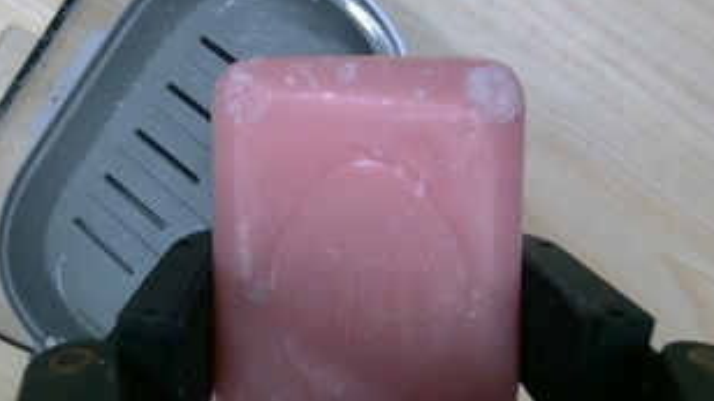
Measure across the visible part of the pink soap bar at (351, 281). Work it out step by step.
Real size: about 4.9 cm
Endpoints: (216, 281), (518, 281)
Size in pixels = 518 - 216 = 302 px
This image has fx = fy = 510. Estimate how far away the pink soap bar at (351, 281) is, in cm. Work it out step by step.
Depth = focal length * real size / size in pixels = 510 * 4.9 / 302 = 8.3 cm
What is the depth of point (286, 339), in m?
0.08
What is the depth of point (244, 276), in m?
0.08
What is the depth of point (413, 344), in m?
0.08
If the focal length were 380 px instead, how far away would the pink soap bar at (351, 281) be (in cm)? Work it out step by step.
Depth = focal length * real size / size in pixels = 380 * 4.9 / 302 = 6.2 cm
